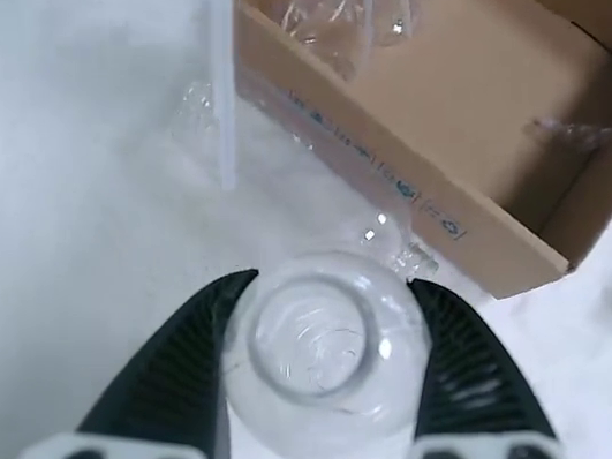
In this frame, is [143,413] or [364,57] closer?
[143,413]

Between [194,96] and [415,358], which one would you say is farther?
[194,96]

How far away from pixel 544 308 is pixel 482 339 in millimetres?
135

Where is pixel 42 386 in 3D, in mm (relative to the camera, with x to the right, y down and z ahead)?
(-94, 56, 192)

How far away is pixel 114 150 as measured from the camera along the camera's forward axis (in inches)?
8.82

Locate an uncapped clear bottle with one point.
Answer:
[325,361]

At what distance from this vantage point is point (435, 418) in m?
0.086

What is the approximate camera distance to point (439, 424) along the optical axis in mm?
85

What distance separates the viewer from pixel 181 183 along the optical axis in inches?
8.71

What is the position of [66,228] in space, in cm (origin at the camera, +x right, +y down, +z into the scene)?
(-9.4, 0.0, 21.2)

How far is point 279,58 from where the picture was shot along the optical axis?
19.8cm

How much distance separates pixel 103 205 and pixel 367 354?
0.146 metres

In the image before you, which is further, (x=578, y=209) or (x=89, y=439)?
(x=578, y=209)

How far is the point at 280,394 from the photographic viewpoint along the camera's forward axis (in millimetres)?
111

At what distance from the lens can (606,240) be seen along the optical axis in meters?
0.233

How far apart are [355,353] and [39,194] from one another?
0.529 ft

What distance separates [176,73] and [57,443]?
190mm

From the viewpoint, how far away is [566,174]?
23.6 centimetres
